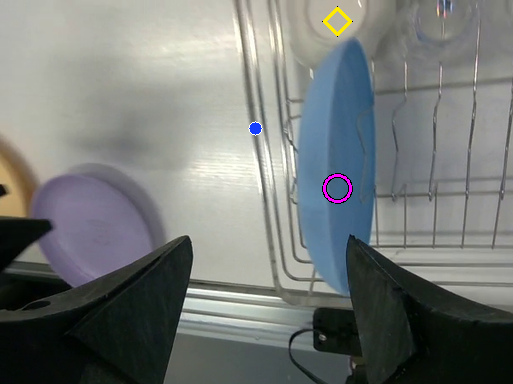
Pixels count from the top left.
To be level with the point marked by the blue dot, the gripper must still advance 23.8cm.
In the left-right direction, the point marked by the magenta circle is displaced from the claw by 4.1cm right.
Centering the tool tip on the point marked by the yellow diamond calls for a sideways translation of 5.2cm right.
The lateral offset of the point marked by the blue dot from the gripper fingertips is 2.4cm left.
